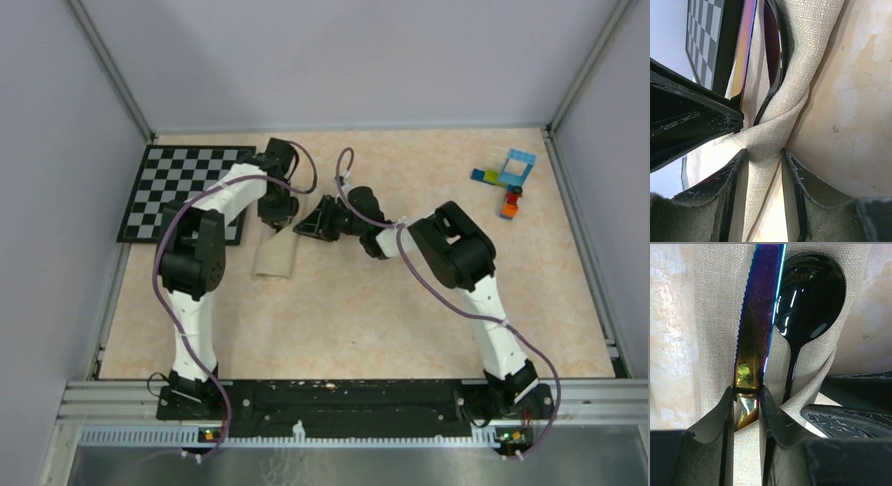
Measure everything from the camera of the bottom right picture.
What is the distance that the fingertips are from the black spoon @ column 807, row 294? 7.3 cm in a straight line.
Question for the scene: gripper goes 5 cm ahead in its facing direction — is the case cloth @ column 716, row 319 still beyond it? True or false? False
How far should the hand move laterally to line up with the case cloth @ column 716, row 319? It comes to 2.0 cm to the left.
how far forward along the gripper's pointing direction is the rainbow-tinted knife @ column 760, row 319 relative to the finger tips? The rainbow-tinted knife @ column 760, row 319: 1.5 cm.
